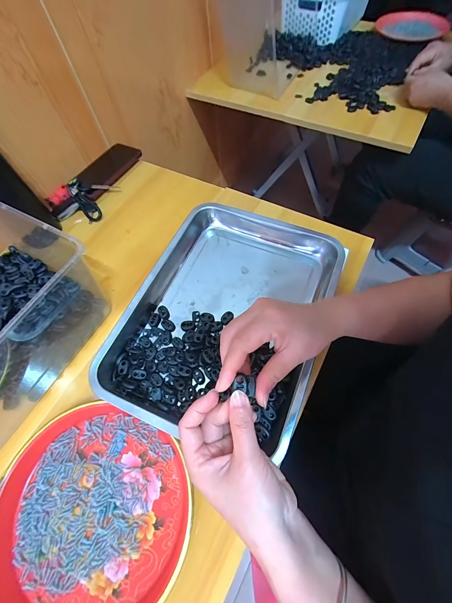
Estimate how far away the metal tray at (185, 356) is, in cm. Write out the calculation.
Edge pixels: (244, 210), (176, 438)
Actual span ≈ 34.2 cm
Span in pixels = √((244 − 176)² + (438 − 210)²) = 238 px
Focal length ≈ 270 px
Distance = focal length × actual span / span in pixels = 270 × 34.2 / 238 = 38.8 cm
